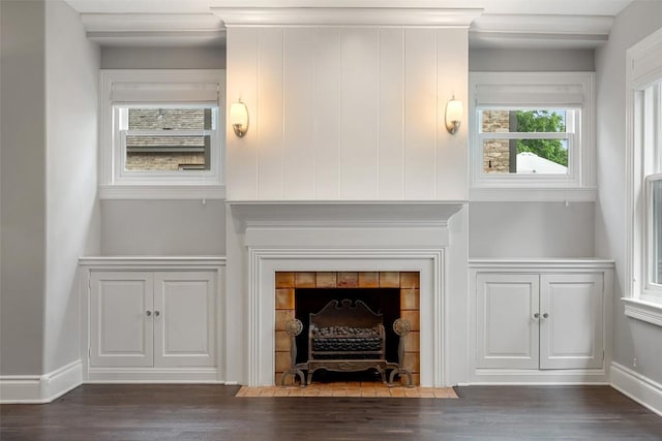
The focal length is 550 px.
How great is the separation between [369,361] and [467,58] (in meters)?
2.25

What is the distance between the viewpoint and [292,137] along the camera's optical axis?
3.91m

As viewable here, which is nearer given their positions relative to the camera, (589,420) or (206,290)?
(589,420)

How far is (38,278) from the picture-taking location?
3551 mm

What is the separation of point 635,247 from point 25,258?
4009mm

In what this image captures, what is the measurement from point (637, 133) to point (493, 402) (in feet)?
6.65

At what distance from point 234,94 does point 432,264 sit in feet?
6.08

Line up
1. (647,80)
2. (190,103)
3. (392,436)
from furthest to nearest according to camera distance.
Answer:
(190,103) > (647,80) > (392,436)

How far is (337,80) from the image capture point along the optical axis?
3.91 m

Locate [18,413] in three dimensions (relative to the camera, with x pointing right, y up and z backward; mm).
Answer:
(-1876, -1160, -3311)

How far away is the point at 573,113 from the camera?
14.6 feet

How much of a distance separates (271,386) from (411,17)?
2.77 m

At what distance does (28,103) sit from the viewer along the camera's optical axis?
356 cm

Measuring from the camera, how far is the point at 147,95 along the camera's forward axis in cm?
437

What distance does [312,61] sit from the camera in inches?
154

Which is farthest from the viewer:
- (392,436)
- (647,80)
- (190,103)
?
(190,103)

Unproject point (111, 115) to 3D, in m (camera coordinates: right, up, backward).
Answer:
(-1.74, 0.84, -4.37)

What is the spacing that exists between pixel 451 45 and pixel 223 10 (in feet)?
5.29

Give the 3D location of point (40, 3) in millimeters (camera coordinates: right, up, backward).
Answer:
(-1866, 1397, -3551)

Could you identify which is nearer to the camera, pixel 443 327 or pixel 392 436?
pixel 392 436

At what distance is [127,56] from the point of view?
437 centimetres

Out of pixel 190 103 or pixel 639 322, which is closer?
pixel 639 322

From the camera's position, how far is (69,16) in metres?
3.86
